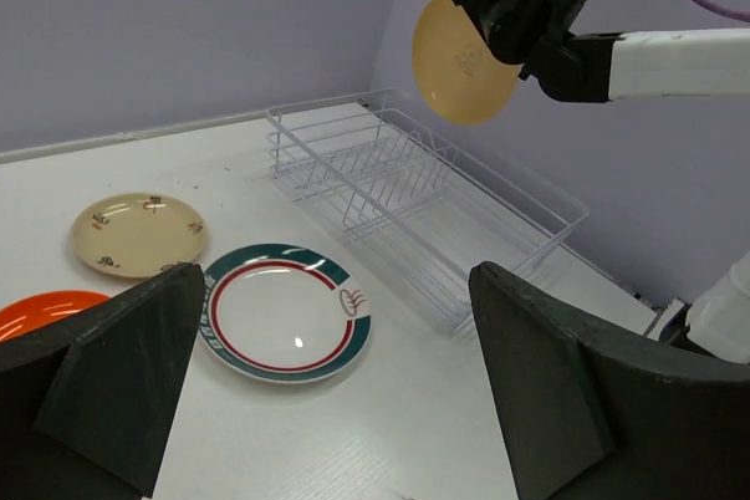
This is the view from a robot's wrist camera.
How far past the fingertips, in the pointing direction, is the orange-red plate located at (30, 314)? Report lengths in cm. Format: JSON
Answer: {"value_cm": 13.7}
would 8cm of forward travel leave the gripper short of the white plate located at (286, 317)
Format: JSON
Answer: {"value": true}
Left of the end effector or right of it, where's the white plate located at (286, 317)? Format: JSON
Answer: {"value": "left"}
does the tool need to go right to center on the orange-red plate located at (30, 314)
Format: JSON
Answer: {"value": false}
